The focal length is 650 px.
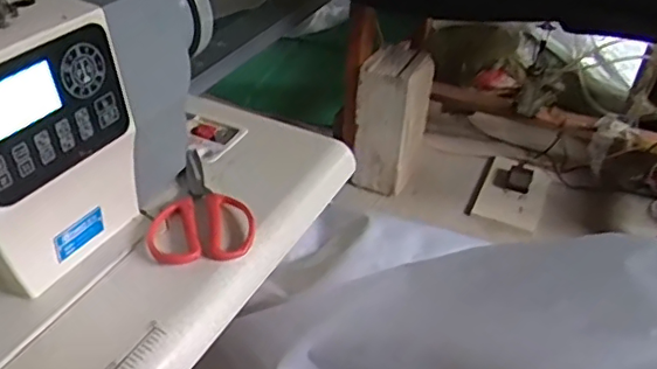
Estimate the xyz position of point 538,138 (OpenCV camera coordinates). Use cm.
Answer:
(65.1, -14.3, 202.6)

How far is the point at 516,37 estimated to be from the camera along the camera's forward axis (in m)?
1.98

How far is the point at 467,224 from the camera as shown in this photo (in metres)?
1.92

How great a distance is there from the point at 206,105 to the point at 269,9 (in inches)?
33.16

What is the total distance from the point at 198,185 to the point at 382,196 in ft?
4.25

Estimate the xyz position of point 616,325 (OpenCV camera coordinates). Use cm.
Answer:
(32.0, 15.7, 72.6)

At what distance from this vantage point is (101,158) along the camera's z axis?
25.00 inches

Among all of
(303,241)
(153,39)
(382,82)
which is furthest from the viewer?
(382,82)

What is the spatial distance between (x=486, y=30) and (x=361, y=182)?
23.13 inches

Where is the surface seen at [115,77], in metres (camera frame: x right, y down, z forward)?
(-0.188, -0.094, 0.574)

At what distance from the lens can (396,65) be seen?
173.1 centimetres

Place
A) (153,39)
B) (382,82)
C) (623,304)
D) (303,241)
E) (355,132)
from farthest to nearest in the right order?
1. (355,132)
2. (382,82)
3. (303,241)
4. (623,304)
5. (153,39)

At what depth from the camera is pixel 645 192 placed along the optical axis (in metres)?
1.86

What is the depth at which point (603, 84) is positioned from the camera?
190.5 centimetres

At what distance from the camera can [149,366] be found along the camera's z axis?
1.761ft

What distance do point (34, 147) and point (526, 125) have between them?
68.28 inches

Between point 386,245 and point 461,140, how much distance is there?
4.034 feet

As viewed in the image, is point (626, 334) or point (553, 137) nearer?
point (626, 334)

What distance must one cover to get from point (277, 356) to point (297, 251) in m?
0.19

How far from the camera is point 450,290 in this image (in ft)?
2.57

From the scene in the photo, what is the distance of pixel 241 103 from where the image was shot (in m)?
2.21

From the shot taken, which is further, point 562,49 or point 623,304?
point 562,49
